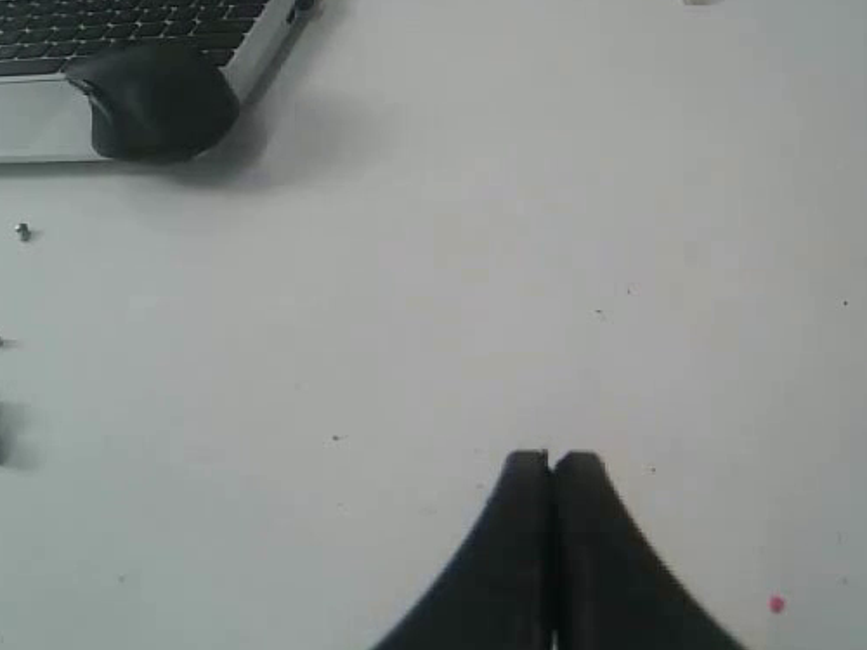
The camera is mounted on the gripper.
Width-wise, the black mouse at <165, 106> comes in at 0.06 m.
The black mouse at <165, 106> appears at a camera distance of 0.39 m.
